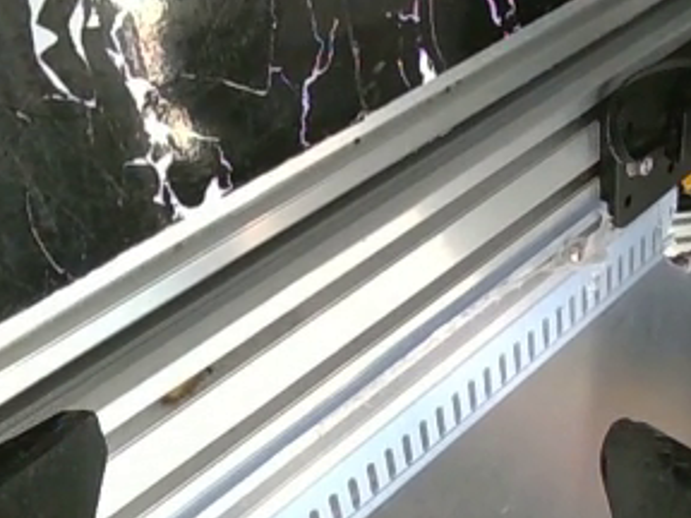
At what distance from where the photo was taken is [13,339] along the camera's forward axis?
0.26 meters

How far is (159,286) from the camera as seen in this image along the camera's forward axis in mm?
294

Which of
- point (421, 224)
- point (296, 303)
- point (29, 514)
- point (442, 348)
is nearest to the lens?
point (29, 514)

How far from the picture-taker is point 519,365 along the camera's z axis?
17.78 inches

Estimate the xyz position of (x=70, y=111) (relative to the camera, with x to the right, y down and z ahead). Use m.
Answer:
(-0.074, -0.039, 0.254)

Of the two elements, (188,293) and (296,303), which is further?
(296,303)

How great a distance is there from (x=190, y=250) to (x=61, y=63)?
74mm

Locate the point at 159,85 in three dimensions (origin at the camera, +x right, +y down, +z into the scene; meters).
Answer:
(-0.053, -0.049, 0.271)

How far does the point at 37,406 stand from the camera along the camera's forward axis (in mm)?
276

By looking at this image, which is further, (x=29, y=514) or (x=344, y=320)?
(x=344, y=320)

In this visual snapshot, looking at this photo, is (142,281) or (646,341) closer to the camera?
(142,281)

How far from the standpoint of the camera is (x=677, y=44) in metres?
0.47

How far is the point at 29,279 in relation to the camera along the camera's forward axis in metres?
0.26

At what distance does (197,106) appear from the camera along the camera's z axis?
283mm

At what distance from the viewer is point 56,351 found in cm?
27.5

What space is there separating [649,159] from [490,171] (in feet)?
0.34

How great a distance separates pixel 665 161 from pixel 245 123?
26.5 cm

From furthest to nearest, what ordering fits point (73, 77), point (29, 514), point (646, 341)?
point (646, 341) > point (73, 77) > point (29, 514)

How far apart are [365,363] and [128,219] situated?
0.424 feet

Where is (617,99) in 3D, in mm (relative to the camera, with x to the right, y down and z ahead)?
(126, -74, 435)

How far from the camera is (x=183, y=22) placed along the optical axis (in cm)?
27.1

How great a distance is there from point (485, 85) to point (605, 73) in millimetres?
87

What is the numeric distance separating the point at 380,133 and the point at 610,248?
0.19m
